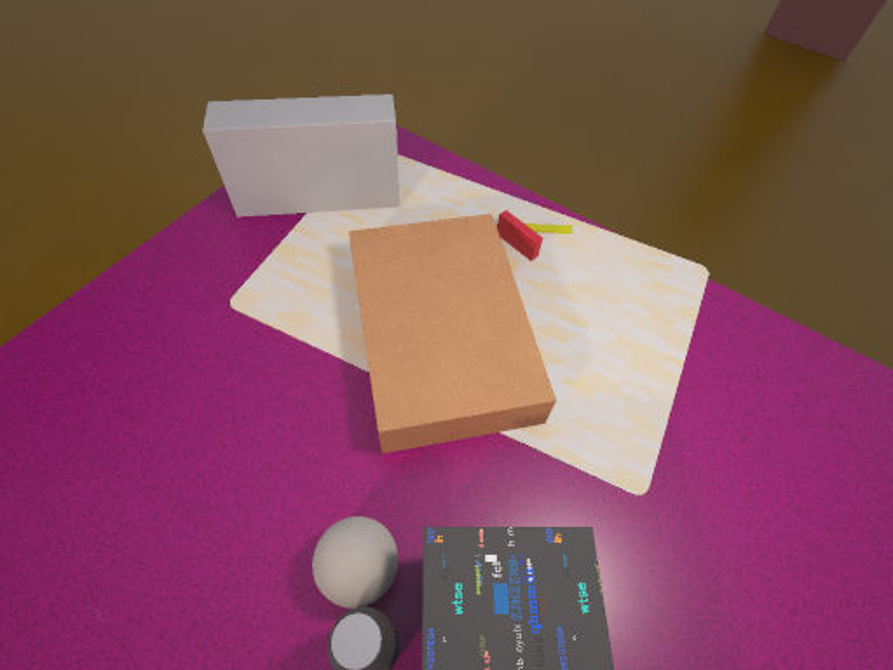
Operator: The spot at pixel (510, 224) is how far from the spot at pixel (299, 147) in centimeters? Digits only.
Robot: 25
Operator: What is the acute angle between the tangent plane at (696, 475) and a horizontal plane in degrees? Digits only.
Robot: 0
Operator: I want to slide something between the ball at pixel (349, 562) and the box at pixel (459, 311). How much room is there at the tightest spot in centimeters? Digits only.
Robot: 7
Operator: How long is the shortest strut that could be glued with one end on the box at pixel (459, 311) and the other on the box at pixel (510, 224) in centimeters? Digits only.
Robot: 2
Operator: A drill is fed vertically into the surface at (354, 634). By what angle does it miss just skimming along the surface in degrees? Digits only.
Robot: 90
